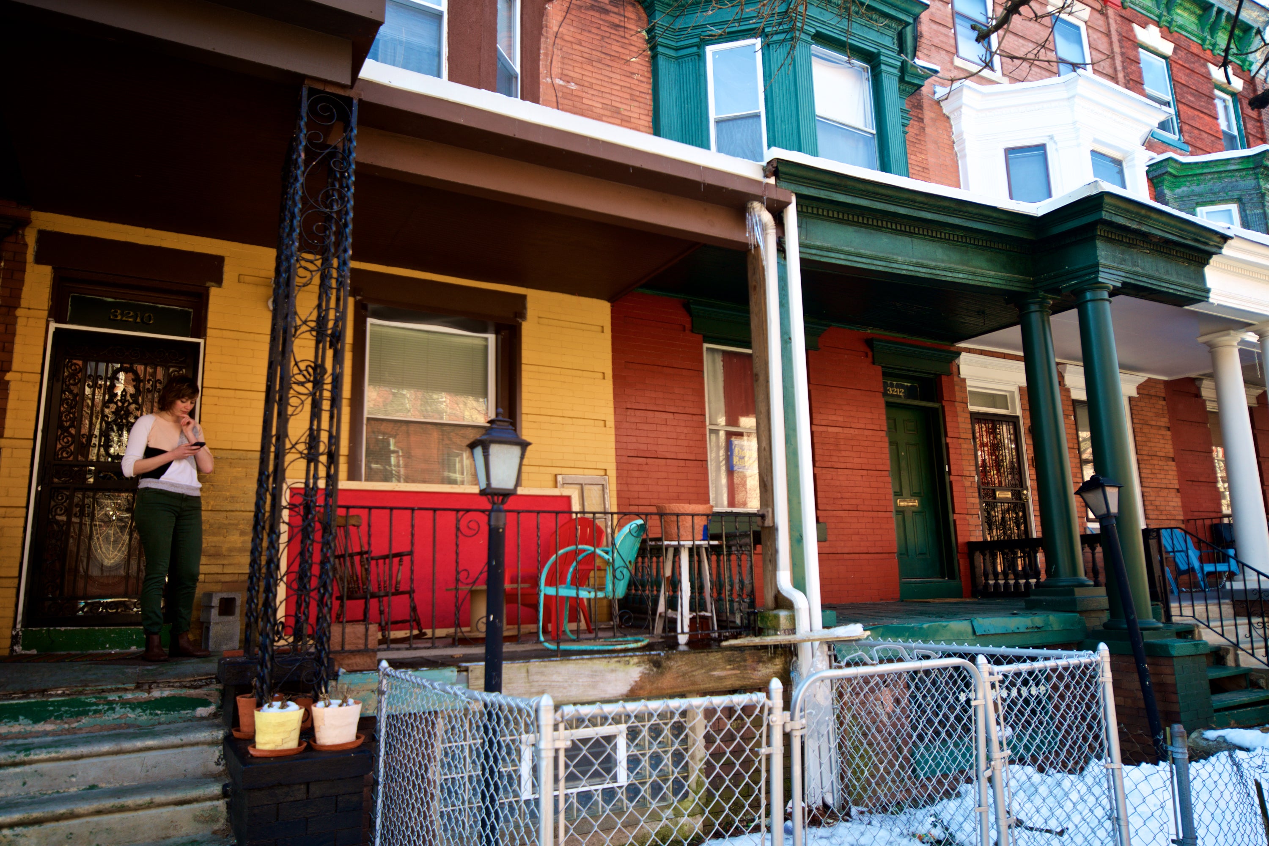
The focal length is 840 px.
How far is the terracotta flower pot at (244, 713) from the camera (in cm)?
376.8
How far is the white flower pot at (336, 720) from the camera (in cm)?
355.7
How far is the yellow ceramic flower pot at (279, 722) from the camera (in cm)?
345.5
